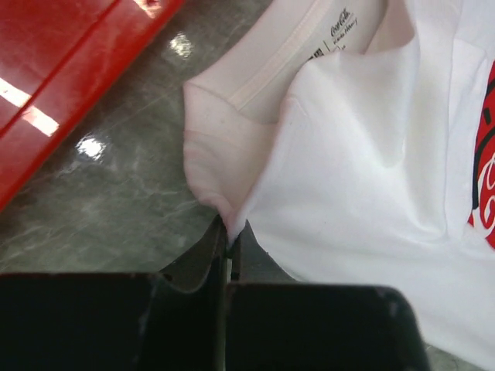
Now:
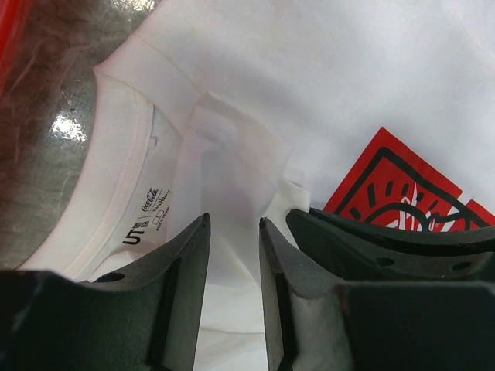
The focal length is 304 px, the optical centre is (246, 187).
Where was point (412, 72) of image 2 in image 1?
out of view
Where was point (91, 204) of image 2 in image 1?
[248, 61]
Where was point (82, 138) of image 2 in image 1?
out of view
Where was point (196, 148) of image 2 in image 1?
[355, 37]
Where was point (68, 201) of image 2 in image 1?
[229, 50]
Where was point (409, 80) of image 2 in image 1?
out of view
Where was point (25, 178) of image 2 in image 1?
[205, 10]
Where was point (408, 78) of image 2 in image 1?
out of view
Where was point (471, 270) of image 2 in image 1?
out of view
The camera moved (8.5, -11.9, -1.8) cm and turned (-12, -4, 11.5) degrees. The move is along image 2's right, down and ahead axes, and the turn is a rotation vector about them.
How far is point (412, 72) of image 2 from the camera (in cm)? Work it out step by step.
Match in image 1: out of view, so can't triangulate
Depth by eye ≈ 20.9 cm
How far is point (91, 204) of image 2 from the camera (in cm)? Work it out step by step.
Match in image 1: (248, 61)
Lens distortion: small
Without the rotation = (248, 61) rotated by (12, 4, -11.5) degrees = (236, -21)
Disparity in y = -21 − 204 = -225 px
Pixels from centre = -21 − 187 = -208 px
Depth = (focal length × move down − pixels from centre × move ahead) / disparity = (304 × (-11.9) − (-208) × (-1.8)) / (-225) = (-3617.6 − 374.4) / (-225) = -3992 / (-225) = 17.7 cm
